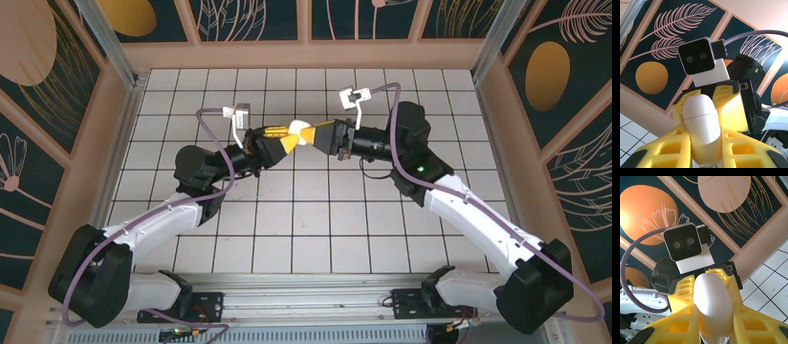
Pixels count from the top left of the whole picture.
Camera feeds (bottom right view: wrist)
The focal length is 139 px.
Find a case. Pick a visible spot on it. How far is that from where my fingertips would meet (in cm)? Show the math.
Where the fingertips would meet: at (716, 312), depth ≈ 9.3 cm
Case: at (711, 296), depth ≈ 8.2 cm
Ahead = object depth - fingertip depth = 8.2 - 9.3 = -1.1 cm
Right of the fingertips ≈ -0.3 cm
Down from the fingertips ≈ -1.3 cm
Distance = sqrt(ahead^2 + right^2 + down^2) = sqrt((-1.1)^2 + (-0.3)^2 + (-1.3)^2) = 1.7 cm
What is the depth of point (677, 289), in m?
0.133
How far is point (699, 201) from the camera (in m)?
0.644
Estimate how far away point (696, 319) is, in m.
0.072
